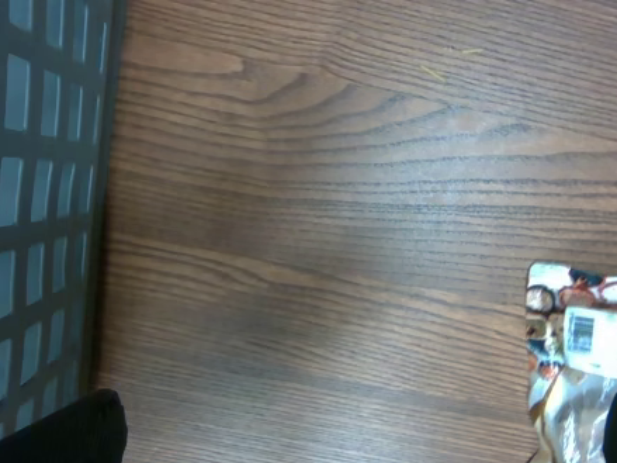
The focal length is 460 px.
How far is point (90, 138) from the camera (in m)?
0.25
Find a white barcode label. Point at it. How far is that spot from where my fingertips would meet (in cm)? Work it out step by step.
Where the fingertips would meet: at (355, 417), depth ≈ 9.5 cm
White barcode label: at (607, 338), depth ≈ 31.0 cm
Ahead = object depth - fingertip depth = 31.0 - 9.5 = 21.5 cm
Right of the fingertips ≈ 17.1 cm
Down from the fingertips ≈ 2.3 cm
Total distance = √(ahead² + right² + down²) = √(21.5² + 17.1² + 2.3²) = 27.6 cm
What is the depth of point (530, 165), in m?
0.30
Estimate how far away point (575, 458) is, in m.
0.32
